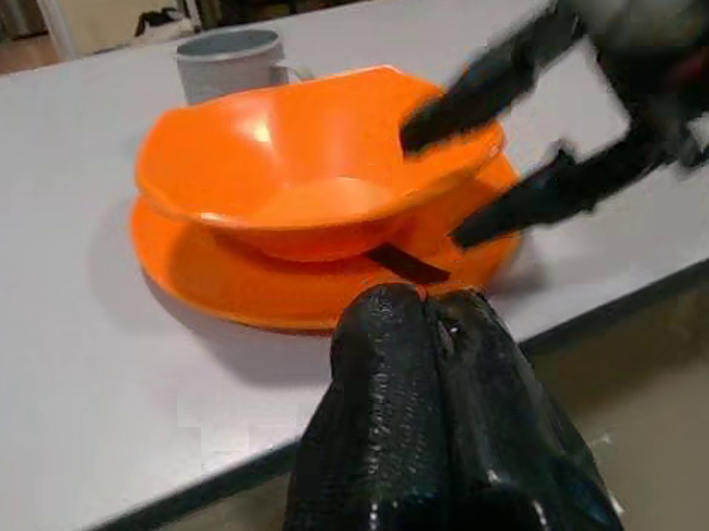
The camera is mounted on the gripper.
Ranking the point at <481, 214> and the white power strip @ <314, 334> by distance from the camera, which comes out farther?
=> Not found
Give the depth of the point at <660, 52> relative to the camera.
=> 18.5 cm
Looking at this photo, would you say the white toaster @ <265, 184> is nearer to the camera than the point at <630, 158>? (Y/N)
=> Not in the image
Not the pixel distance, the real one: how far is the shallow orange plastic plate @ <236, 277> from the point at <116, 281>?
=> 7.1 cm
